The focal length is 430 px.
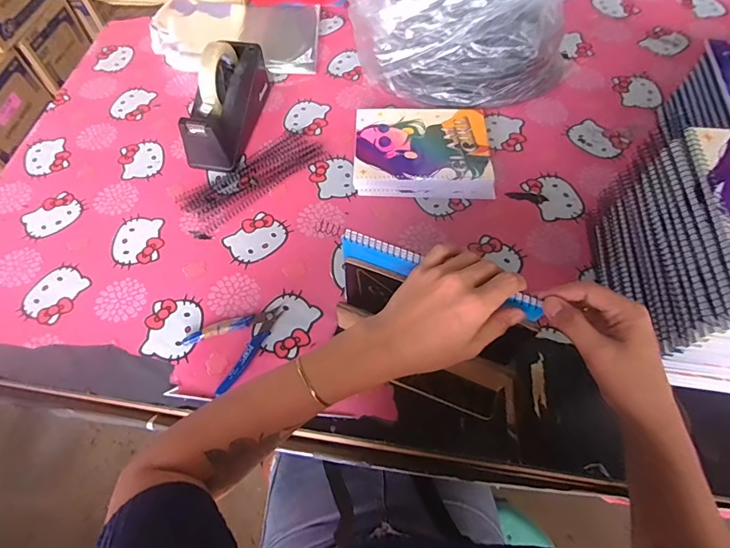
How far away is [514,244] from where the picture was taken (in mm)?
601

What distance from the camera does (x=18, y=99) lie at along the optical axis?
1.635 m

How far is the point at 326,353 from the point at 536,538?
1.849 feet

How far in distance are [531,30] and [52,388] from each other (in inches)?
31.42

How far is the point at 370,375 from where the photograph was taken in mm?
351

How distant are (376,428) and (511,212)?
0.353 meters

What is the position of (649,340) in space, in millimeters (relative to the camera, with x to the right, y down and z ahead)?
(226, 53, 362)

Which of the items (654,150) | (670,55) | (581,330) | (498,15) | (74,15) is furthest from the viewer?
(74,15)

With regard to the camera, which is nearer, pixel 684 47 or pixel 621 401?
pixel 621 401

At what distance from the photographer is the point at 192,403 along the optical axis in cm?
49.1

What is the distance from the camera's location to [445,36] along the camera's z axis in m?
0.638

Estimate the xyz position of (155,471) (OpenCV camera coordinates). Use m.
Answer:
(-0.160, 0.150, 0.325)

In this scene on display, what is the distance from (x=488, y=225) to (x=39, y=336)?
610 mm

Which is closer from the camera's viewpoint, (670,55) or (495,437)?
(495,437)

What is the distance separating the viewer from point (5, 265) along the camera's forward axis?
1.905 feet

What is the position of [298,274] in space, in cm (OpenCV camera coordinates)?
(-9.0, 0.0, 57.5)

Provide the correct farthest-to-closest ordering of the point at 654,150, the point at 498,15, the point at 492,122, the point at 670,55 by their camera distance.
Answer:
1. the point at 670,55
2. the point at 492,122
3. the point at 498,15
4. the point at 654,150

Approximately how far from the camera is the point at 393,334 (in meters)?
0.354

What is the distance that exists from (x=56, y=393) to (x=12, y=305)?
0.152m

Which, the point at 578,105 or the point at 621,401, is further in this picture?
the point at 578,105

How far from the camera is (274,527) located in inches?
25.26

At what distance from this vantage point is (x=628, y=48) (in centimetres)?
81.8

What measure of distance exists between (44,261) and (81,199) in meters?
0.111
